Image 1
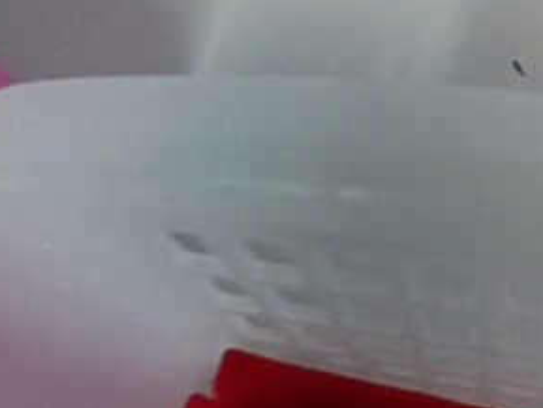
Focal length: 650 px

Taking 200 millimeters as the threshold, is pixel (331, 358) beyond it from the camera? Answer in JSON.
{"result": false}
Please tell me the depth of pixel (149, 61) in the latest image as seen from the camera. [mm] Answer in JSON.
{"result_mm": 212}
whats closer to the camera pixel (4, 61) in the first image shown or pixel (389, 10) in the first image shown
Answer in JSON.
{"result": "pixel (389, 10) in the first image shown"}
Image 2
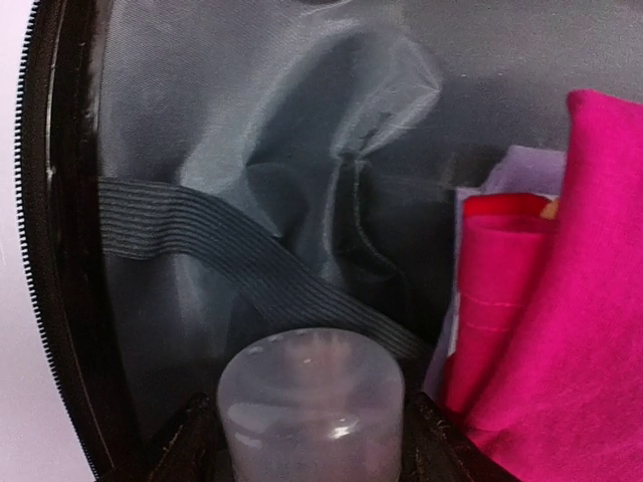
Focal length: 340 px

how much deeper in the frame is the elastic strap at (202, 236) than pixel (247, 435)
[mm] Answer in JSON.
{"result_mm": 33}
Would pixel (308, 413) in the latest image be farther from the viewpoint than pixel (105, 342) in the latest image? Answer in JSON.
{"result": false}
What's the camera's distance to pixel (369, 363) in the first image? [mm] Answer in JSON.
{"result_mm": 98}
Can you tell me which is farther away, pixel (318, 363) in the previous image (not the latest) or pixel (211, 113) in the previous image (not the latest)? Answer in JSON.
{"result": "pixel (318, 363) in the previous image (not the latest)"}
